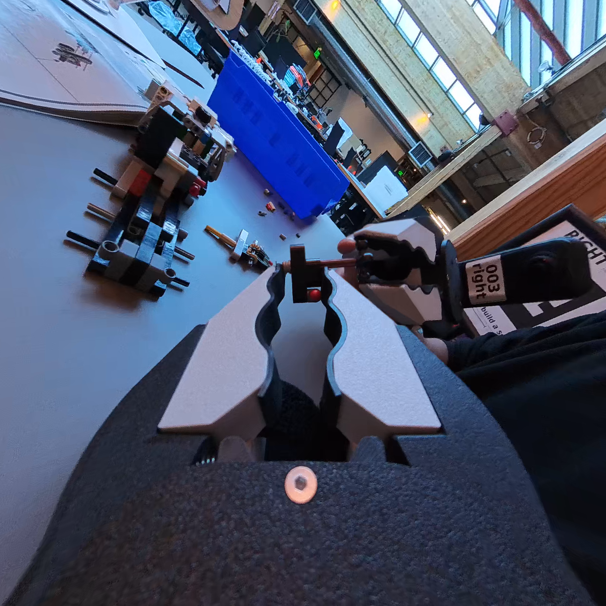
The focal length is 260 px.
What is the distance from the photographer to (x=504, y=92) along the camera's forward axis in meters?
4.06

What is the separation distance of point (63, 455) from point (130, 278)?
9.1 centimetres

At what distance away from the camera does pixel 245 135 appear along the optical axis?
0.48m

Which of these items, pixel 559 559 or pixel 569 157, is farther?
pixel 569 157

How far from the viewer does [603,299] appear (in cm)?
48.6

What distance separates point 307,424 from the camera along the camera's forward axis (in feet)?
0.35

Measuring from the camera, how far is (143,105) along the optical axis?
265 mm

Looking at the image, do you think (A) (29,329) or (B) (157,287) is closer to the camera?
(A) (29,329)

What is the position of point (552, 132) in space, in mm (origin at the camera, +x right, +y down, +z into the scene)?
(3829, -2615, 3994)

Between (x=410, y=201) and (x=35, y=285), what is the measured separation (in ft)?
18.14

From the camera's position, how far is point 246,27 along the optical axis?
4.88m

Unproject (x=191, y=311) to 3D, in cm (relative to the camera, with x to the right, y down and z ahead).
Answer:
(-7.8, 0.6, 18.7)

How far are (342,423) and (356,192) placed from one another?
3316 millimetres

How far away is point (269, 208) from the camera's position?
0.42 m

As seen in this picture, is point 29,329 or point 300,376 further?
point 300,376

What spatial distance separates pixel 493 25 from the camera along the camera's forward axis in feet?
13.94

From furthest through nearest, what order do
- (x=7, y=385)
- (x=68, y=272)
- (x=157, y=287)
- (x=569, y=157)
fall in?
1. (x=569, y=157)
2. (x=157, y=287)
3. (x=68, y=272)
4. (x=7, y=385)

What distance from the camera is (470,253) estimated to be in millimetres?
794

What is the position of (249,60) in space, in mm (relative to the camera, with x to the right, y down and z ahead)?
(-563, -2571, 2797)

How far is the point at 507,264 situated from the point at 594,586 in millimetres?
210

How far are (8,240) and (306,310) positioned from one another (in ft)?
0.79

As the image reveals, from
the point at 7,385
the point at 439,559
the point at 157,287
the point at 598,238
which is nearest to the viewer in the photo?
the point at 439,559

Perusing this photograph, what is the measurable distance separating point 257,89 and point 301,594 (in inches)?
22.48
